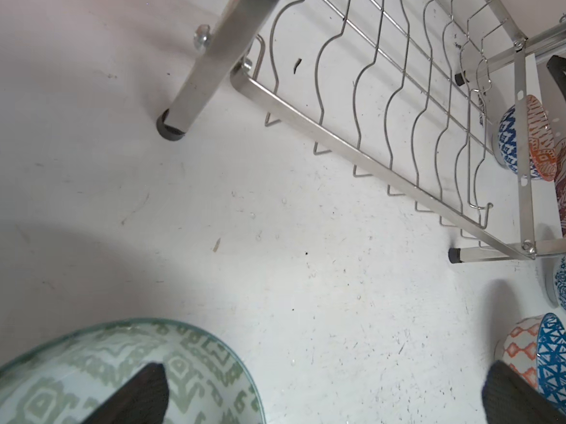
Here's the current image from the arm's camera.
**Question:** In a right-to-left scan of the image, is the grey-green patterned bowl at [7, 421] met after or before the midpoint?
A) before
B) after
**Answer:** B) after

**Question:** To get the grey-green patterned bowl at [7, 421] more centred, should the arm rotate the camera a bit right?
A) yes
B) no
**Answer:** B) no

